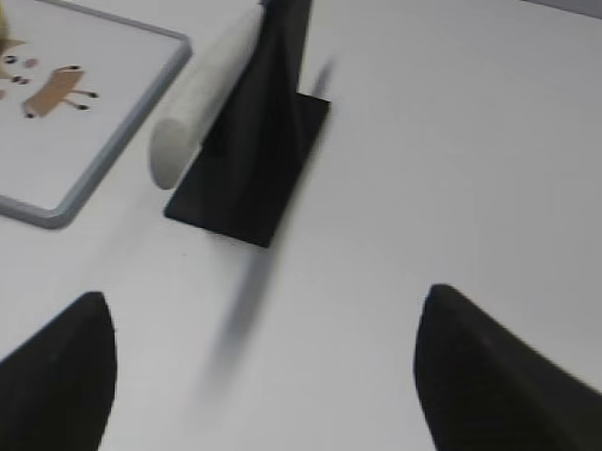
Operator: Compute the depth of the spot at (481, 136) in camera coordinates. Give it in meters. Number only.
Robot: 0.468
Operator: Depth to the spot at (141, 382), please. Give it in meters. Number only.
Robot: 0.326
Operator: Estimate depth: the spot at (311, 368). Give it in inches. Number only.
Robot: 13.4
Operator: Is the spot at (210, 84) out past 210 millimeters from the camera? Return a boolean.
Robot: True
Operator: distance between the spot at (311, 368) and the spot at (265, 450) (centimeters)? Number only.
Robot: 5.2
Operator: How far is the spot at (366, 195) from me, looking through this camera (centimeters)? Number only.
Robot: 42.2
